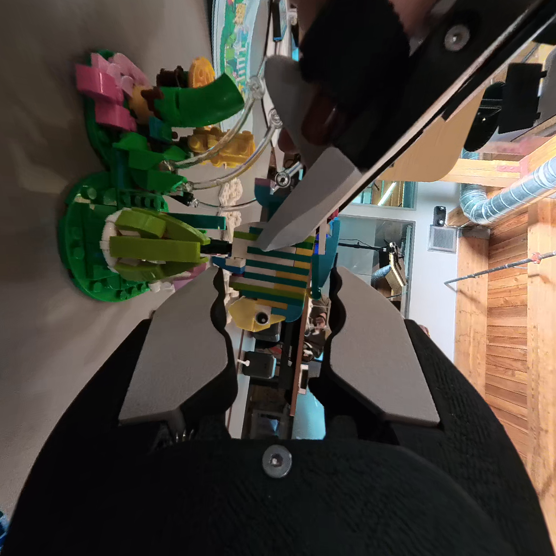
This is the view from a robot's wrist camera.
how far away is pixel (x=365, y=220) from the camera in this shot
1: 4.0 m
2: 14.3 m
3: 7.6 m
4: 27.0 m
1
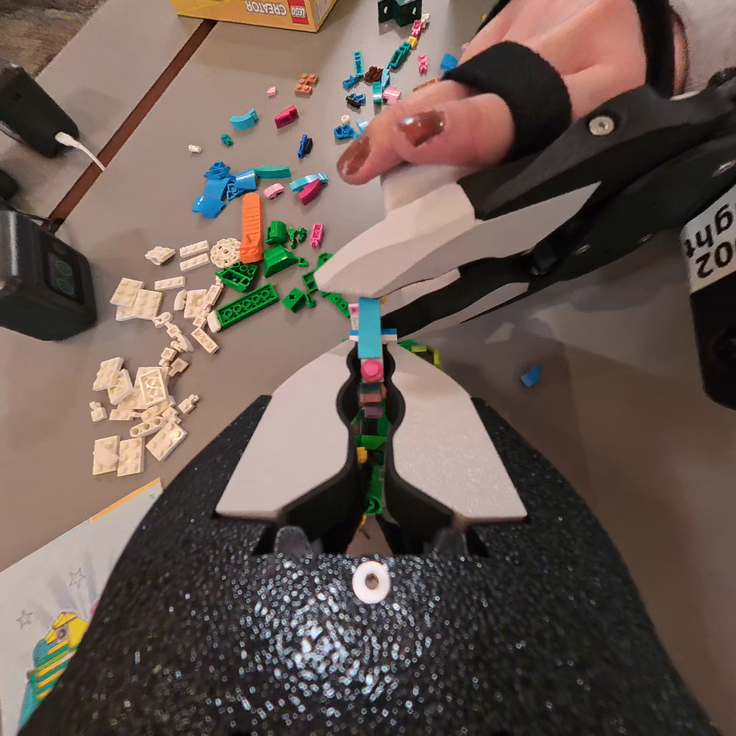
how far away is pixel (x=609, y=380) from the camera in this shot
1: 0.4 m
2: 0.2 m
2
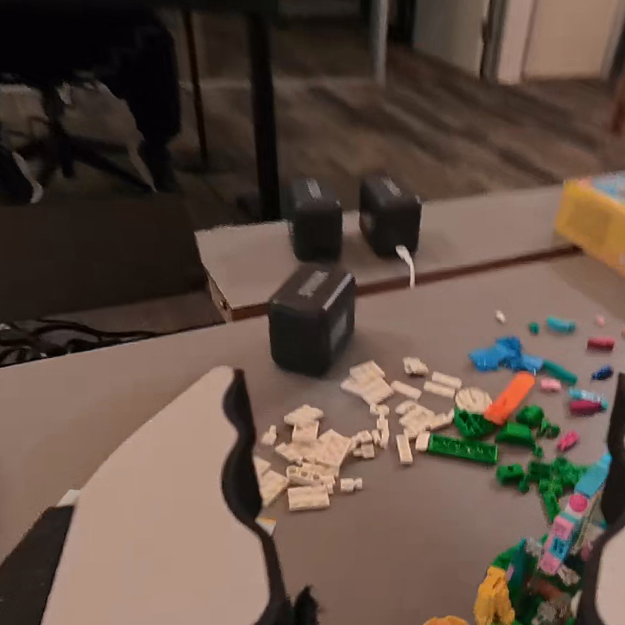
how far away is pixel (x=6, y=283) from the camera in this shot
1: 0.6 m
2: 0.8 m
1
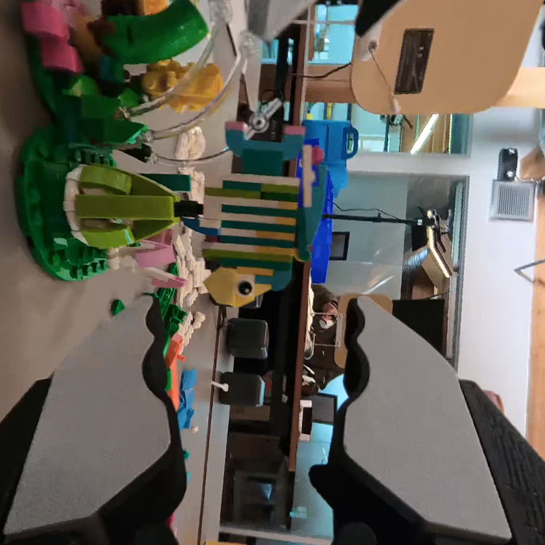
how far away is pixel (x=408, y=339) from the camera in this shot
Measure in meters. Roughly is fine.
0.1 m
